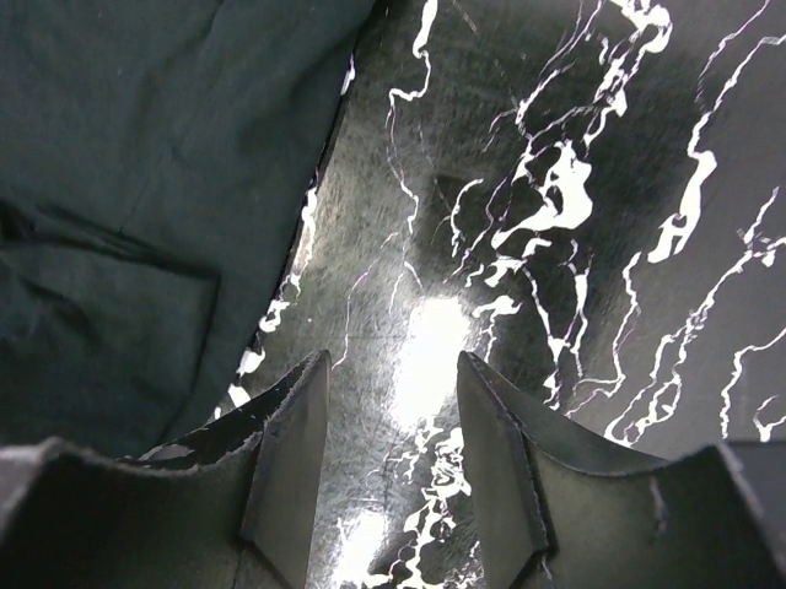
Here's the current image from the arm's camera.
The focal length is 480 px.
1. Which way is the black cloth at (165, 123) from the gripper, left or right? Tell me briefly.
To center on the black cloth at (165, 123), the arm must translate left.
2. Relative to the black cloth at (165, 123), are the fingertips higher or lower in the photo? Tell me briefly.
In the photo, the fingertips appear lower than the black cloth at (165, 123).
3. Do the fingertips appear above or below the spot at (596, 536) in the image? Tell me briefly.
In the image, the fingertips are above the spot at (596, 536).
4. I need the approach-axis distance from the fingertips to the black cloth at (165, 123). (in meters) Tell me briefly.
The approach depth from the fingertips to the black cloth at (165, 123) is about 0.165 m.
